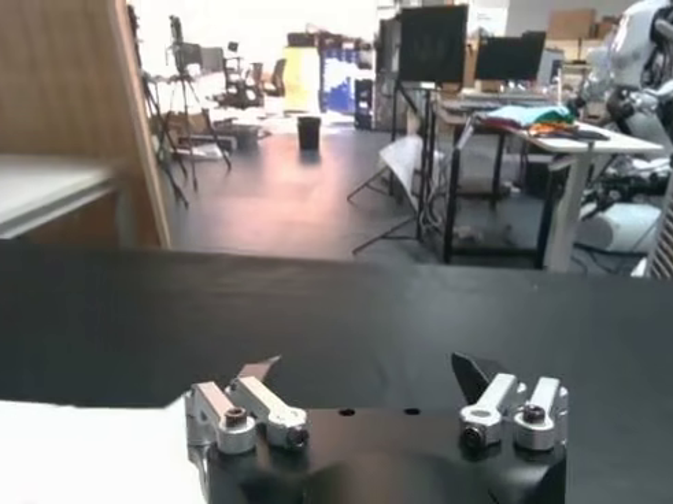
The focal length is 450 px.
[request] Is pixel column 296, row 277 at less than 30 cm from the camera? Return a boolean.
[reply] false
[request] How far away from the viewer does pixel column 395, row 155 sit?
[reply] around 322.8 cm
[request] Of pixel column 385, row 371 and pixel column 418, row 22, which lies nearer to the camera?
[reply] pixel column 385, row 371
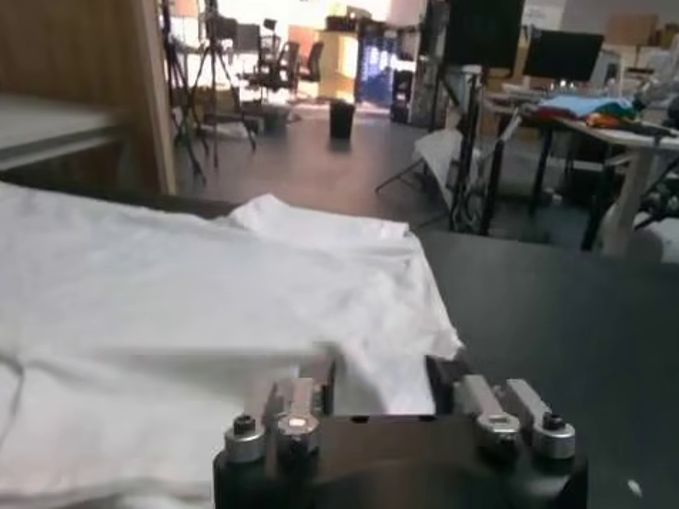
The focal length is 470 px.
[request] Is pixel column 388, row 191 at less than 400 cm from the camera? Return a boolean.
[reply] true
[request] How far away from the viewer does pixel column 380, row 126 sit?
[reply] around 591.8 cm
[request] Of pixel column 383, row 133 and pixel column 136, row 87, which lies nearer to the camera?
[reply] pixel column 136, row 87
